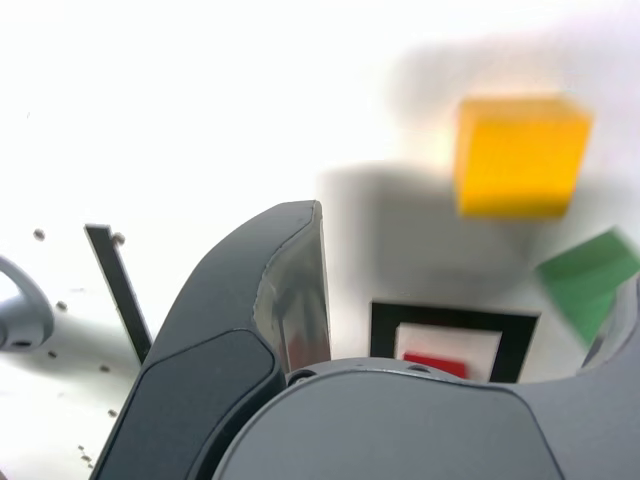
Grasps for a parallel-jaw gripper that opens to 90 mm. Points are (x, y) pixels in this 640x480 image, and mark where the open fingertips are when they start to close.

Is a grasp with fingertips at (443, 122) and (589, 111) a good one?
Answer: Yes

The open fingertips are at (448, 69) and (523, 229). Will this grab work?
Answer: Yes

